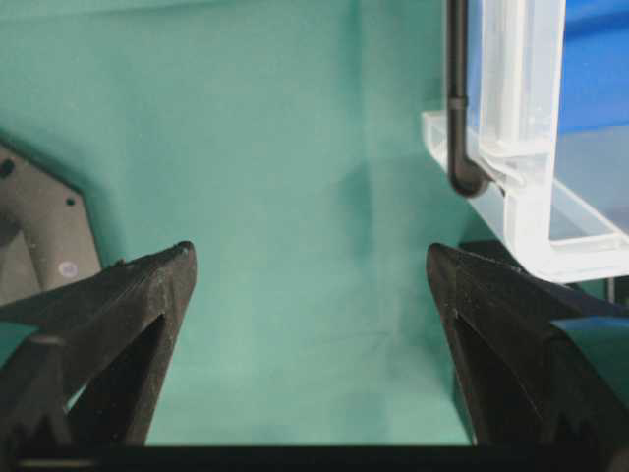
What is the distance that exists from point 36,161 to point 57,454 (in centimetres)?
32.8

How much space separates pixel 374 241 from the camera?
431 mm

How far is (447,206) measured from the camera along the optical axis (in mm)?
427

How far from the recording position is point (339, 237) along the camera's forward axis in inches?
16.84

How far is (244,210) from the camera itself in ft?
1.356

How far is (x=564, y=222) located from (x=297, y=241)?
0.182m

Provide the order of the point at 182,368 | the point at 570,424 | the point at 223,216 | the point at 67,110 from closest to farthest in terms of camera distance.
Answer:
the point at 570,424, the point at 67,110, the point at 223,216, the point at 182,368

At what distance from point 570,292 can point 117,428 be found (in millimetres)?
92

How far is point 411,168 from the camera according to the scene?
0.413 metres

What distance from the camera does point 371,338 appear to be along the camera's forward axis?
1.520 ft

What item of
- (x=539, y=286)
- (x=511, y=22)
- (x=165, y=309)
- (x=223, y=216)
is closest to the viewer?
(x=539, y=286)

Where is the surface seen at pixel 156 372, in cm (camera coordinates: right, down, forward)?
(-3.3, 3.1, 13.8)

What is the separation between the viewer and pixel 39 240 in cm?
39.1

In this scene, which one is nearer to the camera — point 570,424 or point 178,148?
point 570,424

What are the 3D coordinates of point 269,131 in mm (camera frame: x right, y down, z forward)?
(-22, -63, 394)

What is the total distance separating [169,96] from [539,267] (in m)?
0.236

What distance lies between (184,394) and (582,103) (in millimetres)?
343

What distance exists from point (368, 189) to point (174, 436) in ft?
0.798

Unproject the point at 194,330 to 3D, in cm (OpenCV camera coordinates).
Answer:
(-7.9, 7.1, 44.6)

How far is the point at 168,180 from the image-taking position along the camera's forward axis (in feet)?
1.314

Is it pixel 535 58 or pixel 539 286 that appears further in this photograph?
pixel 535 58

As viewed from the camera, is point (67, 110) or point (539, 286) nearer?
point (539, 286)

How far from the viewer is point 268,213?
1.365 ft
